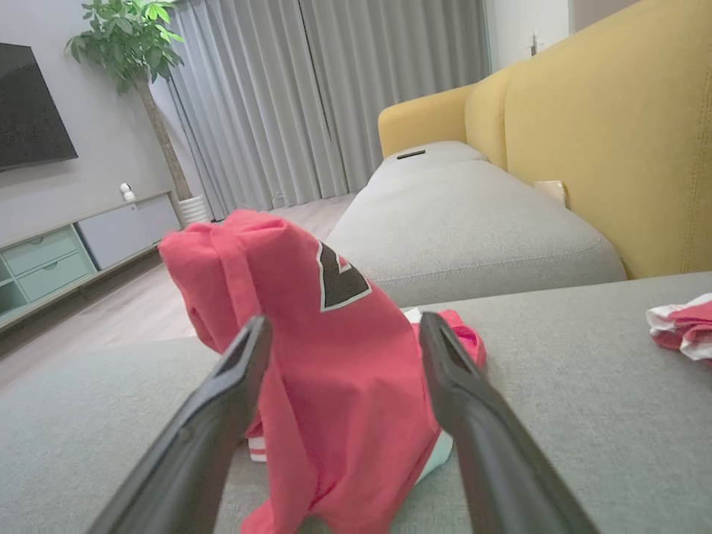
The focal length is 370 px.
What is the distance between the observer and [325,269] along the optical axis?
7.12 inches

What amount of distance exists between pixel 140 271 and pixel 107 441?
2.77m

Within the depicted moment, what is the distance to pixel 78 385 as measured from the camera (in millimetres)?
423

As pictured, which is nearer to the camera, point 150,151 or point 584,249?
point 584,249

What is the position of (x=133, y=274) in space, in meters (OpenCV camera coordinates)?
(-1.650, 0.056, 2.637)

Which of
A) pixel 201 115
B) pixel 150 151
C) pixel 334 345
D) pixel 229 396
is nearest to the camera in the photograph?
pixel 229 396

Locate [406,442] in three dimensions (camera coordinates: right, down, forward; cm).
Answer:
(2.6, 9.2, 18.6)

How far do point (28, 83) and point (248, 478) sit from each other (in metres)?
3.09

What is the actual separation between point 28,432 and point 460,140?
2.78 m

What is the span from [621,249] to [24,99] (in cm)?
309.8

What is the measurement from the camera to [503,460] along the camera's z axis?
0.06 metres

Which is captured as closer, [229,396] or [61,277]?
[229,396]

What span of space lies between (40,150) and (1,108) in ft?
0.94

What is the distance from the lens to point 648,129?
20.61 inches

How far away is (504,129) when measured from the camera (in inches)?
60.02

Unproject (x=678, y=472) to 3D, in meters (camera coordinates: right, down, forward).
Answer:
(0.164, 0.104, 0.178)

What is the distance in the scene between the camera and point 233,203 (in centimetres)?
408.5

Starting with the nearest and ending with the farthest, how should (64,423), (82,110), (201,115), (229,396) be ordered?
(229,396), (64,423), (82,110), (201,115)

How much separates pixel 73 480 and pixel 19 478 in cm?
6.8

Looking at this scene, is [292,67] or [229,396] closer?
[229,396]

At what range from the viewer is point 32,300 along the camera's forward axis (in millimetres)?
1790

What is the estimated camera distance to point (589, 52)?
71.7 cm

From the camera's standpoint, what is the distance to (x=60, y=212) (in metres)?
2.39
